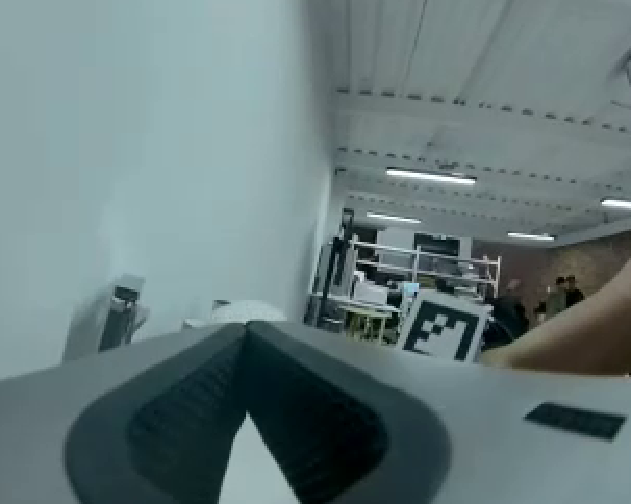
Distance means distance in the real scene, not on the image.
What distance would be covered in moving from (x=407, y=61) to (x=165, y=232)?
2824 mm

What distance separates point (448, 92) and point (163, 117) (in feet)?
10.583

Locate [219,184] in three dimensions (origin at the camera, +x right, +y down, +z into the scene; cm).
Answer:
(-28.4, -19.6, 89.2)

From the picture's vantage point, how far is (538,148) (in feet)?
12.070

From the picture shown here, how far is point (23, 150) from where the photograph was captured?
253mm

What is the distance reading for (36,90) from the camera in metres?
0.236

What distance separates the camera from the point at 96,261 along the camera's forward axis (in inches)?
17.65

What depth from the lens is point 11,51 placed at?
0.180 metres

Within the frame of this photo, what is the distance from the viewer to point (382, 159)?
4725 millimetres

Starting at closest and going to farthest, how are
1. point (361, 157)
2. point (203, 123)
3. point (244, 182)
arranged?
point (203, 123) < point (244, 182) < point (361, 157)

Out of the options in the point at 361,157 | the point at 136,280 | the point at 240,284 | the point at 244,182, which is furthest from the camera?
the point at 361,157

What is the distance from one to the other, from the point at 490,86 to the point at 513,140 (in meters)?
1.190

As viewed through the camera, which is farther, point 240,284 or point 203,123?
point 240,284

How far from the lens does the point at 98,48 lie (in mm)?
300

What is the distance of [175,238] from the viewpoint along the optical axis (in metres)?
0.707

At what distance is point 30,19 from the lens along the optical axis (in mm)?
182

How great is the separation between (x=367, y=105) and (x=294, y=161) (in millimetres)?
1791

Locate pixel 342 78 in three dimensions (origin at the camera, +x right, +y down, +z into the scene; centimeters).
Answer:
(34.3, -177.3, 295.7)

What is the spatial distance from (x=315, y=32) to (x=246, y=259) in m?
1.576

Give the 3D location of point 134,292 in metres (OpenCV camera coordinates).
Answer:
(-0.287, 0.079, 0.466)

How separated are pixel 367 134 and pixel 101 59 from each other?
4.124m

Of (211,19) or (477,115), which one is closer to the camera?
(211,19)

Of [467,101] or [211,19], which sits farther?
[467,101]
